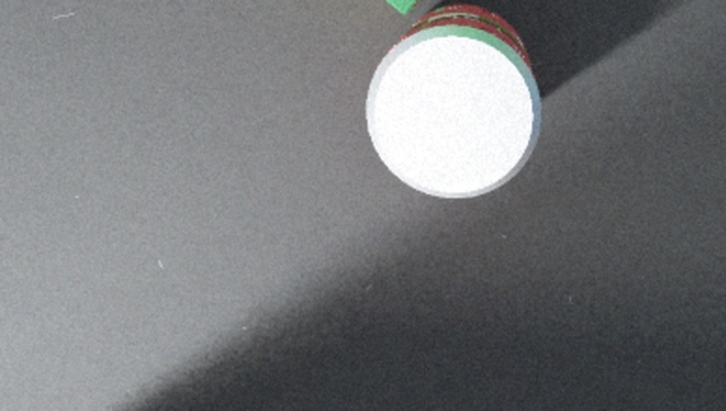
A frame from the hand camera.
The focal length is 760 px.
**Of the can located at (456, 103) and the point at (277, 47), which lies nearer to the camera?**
the can located at (456, 103)

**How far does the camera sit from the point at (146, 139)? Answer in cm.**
46.1 centimetres

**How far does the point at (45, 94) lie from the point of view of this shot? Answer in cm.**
46.2 centimetres

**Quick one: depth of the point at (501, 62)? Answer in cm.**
30.5 centimetres

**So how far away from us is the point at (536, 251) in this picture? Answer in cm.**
44.5 centimetres

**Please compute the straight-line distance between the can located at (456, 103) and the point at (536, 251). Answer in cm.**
16.3 centimetres

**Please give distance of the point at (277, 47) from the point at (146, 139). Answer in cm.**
9.4 centimetres

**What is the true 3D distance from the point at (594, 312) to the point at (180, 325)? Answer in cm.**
25.9 centimetres

